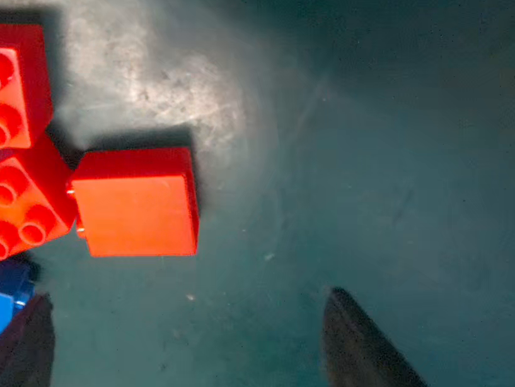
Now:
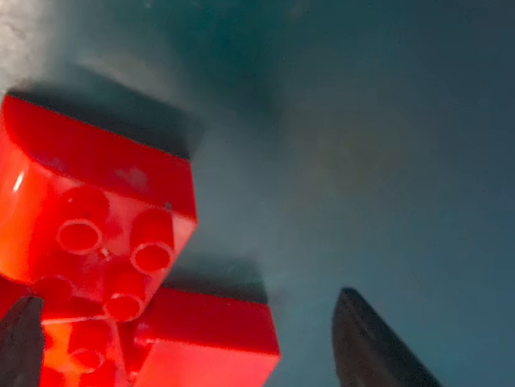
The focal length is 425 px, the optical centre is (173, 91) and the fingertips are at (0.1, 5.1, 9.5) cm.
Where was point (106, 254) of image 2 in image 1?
out of view
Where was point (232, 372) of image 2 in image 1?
[156, 205]
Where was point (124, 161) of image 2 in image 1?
out of view
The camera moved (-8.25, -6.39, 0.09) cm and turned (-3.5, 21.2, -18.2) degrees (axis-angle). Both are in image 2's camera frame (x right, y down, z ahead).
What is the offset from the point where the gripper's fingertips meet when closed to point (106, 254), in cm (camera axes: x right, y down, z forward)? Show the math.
Same point in image 1: out of view, so can't triangulate
Estimated depth ≈ 9.7 cm
Right of the camera ≈ -1.5 cm
Down from the camera ≈ 3.5 cm
Offset = (right, down, depth) − fingertips = (-1.5, 3.5, 9.7) − (0.1, 5.1, 9.5) = (-1.6, -1.6, 0.2) cm
Would the fingertips close on that exact spot? maybe
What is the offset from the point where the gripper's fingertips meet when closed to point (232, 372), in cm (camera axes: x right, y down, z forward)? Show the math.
Same point in image 1: (156, 205)
Lens distortion: small
Without the rotation = (156, 205) rotated by (3.5, -21.2, 18.2) degrees = (-43, 150)
Disparity in x = -43 − 232 = -275 px
Pixels from centre = -43 − 173 = -216 px
Depth = (focal length × move right − pixels from centre × move ahead) / disparity = (425 × (-8.25) − (-216) × 0.09) / (-275) = (-3506.25 − (-19.44)) / (-275) = -3486.81 / (-275) = 12.7 cm
Right of the camera ≈ 1.8 cm
Down from the camera ≈ 7.8 cm
Offset = (right, down, depth) − fingertips = (1.8, 7.8, 12.7) − (0.1, 5.1, 9.5) = (1.7, 2.7, 3.2) cm
Would the fingertips close on that exact spot? no
